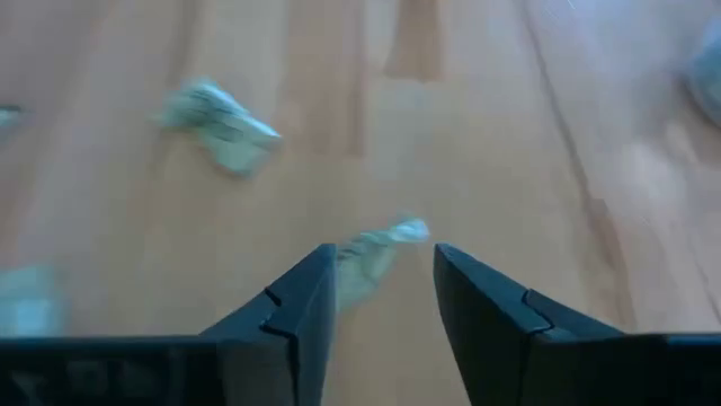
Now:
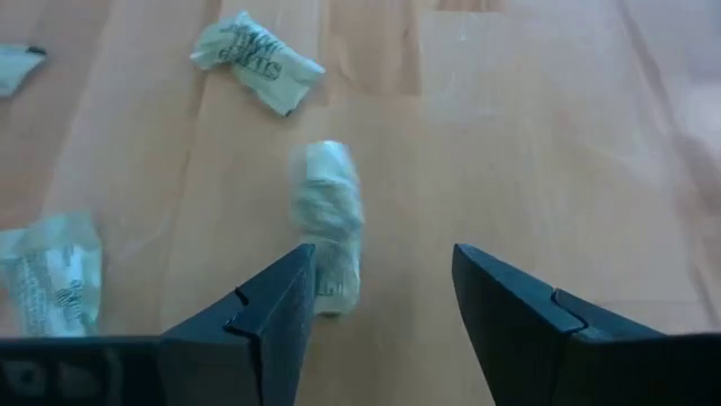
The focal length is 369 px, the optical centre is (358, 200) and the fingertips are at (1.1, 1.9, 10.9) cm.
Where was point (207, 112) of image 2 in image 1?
[170, 171]
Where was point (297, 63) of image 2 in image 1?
[254, 128]
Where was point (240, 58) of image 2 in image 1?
[201, 121]
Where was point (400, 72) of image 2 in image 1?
[348, 131]
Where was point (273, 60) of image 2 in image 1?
[231, 125]
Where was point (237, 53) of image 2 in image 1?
[198, 117]
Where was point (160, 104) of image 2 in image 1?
[124, 162]
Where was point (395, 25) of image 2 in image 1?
[346, 88]
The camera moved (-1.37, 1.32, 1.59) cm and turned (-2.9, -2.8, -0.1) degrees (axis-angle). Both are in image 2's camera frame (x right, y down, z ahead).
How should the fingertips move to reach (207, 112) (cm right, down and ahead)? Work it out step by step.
Match in image 1: (170, 171)
Lens distortion: small
Without the rotation = (170, 171) rotated by (2.9, 2.8, 0.1) degrees = (191, 153)
Shift in y = 153 - 112 = 41 px
Pixels from centre = 153 - 200 = -47 px
Depth = (focal length * move down - pixels from centre * move ahead) / shift = (369 * 1.32 - (-47) * 1.59) / 41 = (487.08 - (-74.73)) / 41 = 561.81 / 41 = 13.7 cm
Right of the camera = (x - centre x) * depth / focal length = (207 - 358) * 13.7 / 369 = -5.6 cm
Down from the camera = (y - centre y) * depth / focal length = (112 - 200) * 13.7 / 369 = -3.3 cm
From the fingertips = (right, down, depth) - fingertips = (-5.6, -3.3, 13.7) - (1.1, 1.9, 10.9) = (-6.7, -5.2, 2.8) cm
Would the fingertips close on that exact spot? no
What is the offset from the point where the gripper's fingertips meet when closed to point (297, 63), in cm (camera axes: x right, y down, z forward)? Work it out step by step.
Match in image 1: (254, 128)
Lens distortion: small
Without the rotation = (254, 128) rotated by (2.9, 2.8, 0.1) degrees = (272, 109)
Shift in y = 109 - 63 = 46 px
Pixels from centre = 109 - 200 = -91 px
Depth = (focal length * move down - pixels from centre * move ahead) / shift = (369 * 1.32 - (-91) * 1.59) / 46 = (487.08 - (-144.69)) / 46 = 631.77 / 46 = 13.7 cm
Right of the camera = (x - centre x) * depth / focal length = (297 - 358) * 13.7 / 369 = -2.3 cm
Down from the camera = (y - centre y) * depth / focal length = (63 - 200) * 13.7 / 369 = -5.1 cm
From the fingertips = (right, down, depth) - fingertips = (-2.3, -5.1, 13.7) - (1.1, 1.9, 10.9) = (-3.4, -7.0, 2.8) cm
Would the fingertips close on that exact spot? no
